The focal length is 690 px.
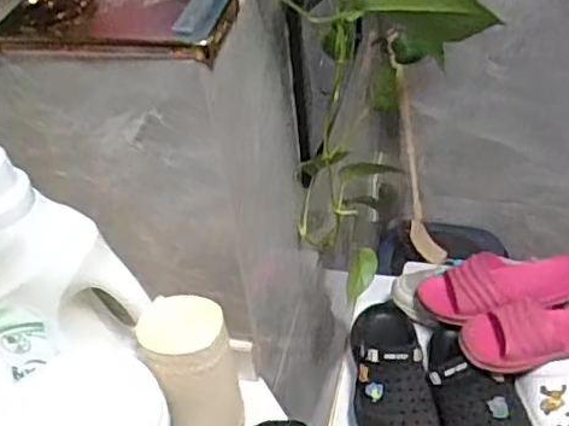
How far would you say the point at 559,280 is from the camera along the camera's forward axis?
102.3 cm

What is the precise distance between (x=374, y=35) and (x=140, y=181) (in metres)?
0.60

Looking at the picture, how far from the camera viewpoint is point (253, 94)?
0.58m

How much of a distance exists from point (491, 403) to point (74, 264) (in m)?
0.65

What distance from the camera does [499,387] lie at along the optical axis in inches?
37.94

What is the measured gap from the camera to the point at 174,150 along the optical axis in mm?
517

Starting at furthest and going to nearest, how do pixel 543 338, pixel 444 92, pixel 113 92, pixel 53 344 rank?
1. pixel 444 92
2. pixel 543 338
3. pixel 53 344
4. pixel 113 92

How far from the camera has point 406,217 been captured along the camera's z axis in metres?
1.43

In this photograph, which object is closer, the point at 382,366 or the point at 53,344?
the point at 53,344

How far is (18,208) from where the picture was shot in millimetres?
504

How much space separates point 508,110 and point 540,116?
0.229 feet

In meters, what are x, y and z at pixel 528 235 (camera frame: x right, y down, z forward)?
(0.537, 0.050, 1.522)

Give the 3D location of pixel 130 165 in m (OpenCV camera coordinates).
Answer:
(-0.119, -0.036, 0.540)

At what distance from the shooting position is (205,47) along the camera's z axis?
0.46 m

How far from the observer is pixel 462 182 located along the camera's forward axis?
146.5 cm

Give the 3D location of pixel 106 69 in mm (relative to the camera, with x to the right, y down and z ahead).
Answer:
(-123, -99, 482)

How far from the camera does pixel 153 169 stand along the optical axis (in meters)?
0.54

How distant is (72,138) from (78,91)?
0.05m

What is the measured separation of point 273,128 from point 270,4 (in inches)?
4.47

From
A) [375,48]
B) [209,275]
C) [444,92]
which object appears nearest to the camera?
[209,275]

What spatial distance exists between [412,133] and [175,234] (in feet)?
2.81

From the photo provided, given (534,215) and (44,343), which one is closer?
(44,343)

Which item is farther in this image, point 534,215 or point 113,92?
point 534,215
